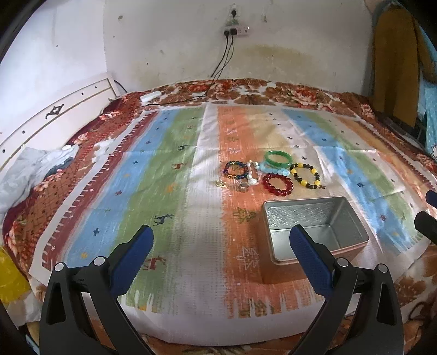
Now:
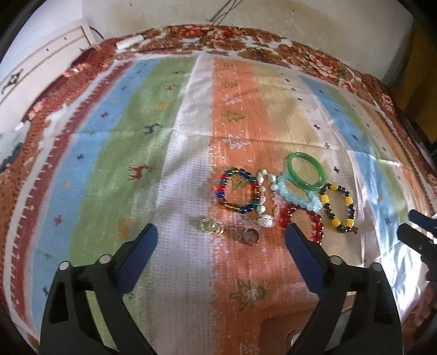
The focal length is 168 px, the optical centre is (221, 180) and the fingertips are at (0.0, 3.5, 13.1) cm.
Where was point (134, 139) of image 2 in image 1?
[172, 152]
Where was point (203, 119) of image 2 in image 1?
[214, 142]
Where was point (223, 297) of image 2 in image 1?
[228, 214]
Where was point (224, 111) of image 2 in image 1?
[226, 137]
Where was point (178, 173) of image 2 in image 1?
[201, 164]
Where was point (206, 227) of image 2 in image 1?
[218, 184]
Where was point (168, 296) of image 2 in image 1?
[195, 214]
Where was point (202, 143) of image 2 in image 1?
[214, 152]
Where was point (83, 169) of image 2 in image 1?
[138, 168]
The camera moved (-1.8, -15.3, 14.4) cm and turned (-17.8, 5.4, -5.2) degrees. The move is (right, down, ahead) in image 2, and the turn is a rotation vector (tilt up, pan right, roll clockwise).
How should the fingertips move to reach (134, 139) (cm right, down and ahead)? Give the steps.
Match in image 1: (172, 152)
Lens distortion: too large to triangulate
Depth ≈ 24.4 cm
Right of the camera ≈ -14.4 cm
Down from the camera ≈ -6.8 cm
From the fingertips = (right, down, depth) - fingertips = (-14.4, -6.8, 24.4) - (0.0, 3.5, 13.1) = (-14.4, -10.3, 11.3) cm
If I closed now, would that point be between the fingertips? no
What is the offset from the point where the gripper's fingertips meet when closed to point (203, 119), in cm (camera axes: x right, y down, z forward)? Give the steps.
Match in image 1: (214, 142)
Lens distortion: small
Corrected for the turn = (214, 142) rotated by (17.8, -5.4, 5.2) degrees = (202, 79)
Shift in y = 79 - 119 = -40 px
Pixels from centre = 79 - 180 = -101 px
Depth = (focal length × move down - pixels from centre × move ahead) / shift = (168 × (-15.3) - (-101) × 14.4) / (-40) = (-2570.4 - (-1454.4)) / (-40) = -1116 / (-40) = 27.9 cm
Right of the camera ≈ -3.1 cm
Down from the camera ≈ -10.6 cm
From the fingertips = (right, down, depth) - fingertips = (-3.1, -10.6, 27.9) - (0.0, 3.5, 13.1) = (-3.1, -14.1, 14.8) cm
If I closed now, would that point be between the fingertips? no
